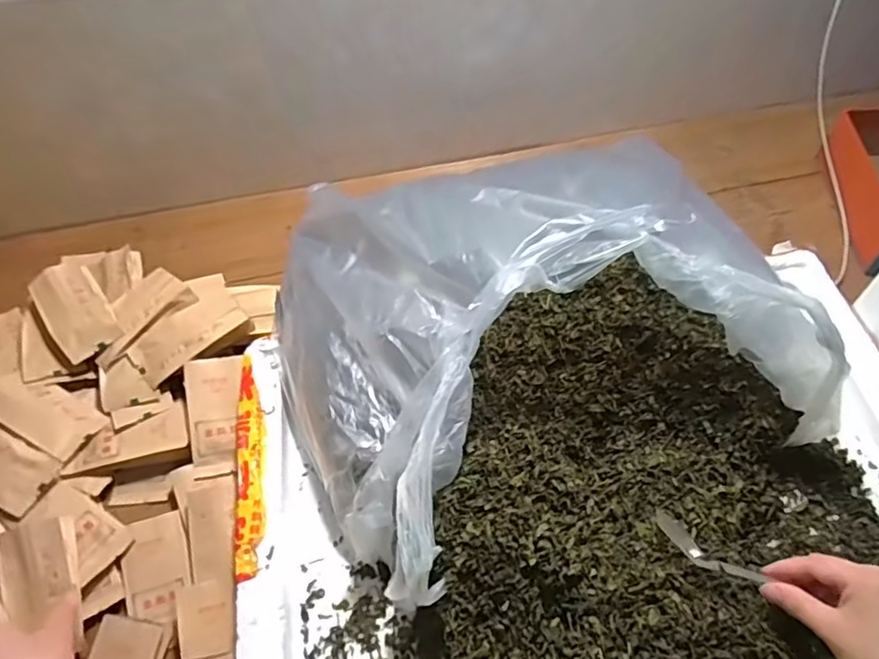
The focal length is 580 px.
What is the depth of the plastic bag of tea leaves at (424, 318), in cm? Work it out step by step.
Edges: (330, 529), (832, 321)
Actual size ≈ 47.3 cm
Apparent size = √((832 − 330)² + (529 − 321)²) = 543 px
Depth = focal length × actual size / apparent size = 580 × 47.3 / 543 = 50.5 cm
